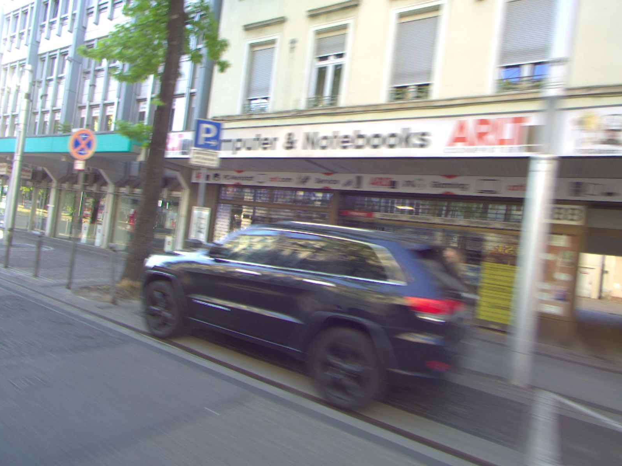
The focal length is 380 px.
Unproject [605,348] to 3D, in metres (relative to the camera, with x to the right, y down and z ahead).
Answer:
(6.33, 2.38, 7.90)

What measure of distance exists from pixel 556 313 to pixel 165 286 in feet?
23.6

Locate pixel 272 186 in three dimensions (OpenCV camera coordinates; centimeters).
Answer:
(-112, -132, 1143)

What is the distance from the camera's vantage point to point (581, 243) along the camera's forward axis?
717 centimetres

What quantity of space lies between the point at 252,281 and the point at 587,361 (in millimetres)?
6085

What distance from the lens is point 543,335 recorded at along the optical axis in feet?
24.2

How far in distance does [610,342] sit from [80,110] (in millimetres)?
22612

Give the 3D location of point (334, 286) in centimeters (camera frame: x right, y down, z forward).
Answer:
(24, 53, 393)

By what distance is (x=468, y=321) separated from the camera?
4.00 metres

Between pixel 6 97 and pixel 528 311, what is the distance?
2951cm

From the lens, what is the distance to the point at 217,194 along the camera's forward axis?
12.8 metres

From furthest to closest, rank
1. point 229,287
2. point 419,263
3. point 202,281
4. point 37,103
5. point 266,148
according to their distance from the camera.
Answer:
point 37,103
point 266,148
point 202,281
point 229,287
point 419,263

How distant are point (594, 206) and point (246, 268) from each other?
7.02 meters

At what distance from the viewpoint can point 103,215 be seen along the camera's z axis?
16.3 metres

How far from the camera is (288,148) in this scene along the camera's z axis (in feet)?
29.6

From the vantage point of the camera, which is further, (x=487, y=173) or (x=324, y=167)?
(x=324, y=167)

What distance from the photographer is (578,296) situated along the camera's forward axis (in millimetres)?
7130

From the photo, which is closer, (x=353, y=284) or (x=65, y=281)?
(x=353, y=284)

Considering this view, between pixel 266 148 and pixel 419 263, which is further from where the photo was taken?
pixel 266 148

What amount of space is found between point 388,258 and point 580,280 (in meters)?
5.57

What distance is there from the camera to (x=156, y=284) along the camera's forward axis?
5.39m

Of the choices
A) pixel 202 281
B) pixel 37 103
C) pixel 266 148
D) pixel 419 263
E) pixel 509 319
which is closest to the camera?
pixel 419 263

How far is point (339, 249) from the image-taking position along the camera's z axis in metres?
4.04
